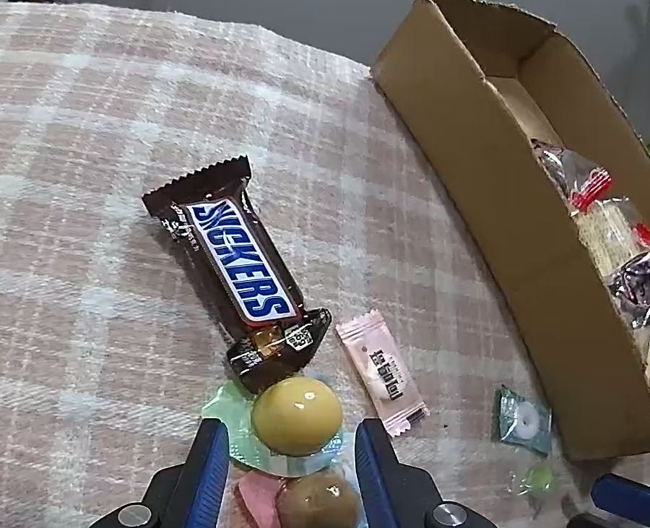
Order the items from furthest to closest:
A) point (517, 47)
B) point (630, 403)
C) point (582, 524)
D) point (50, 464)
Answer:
point (517, 47), point (630, 403), point (582, 524), point (50, 464)

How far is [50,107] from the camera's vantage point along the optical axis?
0.157m

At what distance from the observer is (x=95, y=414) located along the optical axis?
4.83 inches

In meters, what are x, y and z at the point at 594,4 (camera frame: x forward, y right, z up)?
(0.514, 0.425, 0.418)

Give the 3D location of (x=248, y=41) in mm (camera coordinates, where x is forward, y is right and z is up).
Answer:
(215, -38, 120)

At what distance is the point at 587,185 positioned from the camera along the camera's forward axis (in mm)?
192

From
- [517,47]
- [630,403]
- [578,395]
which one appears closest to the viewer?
[630,403]

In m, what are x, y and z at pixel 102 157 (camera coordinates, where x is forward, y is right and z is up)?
(0.159, -0.088, 0.045)

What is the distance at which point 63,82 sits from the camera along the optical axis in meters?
0.165

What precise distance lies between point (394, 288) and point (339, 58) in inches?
5.74

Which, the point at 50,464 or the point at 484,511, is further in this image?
the point at 484,511

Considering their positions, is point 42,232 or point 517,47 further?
point 517,47

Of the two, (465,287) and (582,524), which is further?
(465,287)

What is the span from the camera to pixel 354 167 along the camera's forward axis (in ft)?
0.679

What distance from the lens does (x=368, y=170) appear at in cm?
21.0

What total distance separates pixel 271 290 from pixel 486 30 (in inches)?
9.17

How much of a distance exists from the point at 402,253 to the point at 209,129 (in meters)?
0.101

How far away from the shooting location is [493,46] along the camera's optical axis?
274 millimetres

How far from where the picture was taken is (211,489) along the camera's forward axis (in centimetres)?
8.9

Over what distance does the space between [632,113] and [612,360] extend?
81.1 cm

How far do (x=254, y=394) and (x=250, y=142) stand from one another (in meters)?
0.108

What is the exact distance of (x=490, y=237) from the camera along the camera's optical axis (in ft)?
0.683
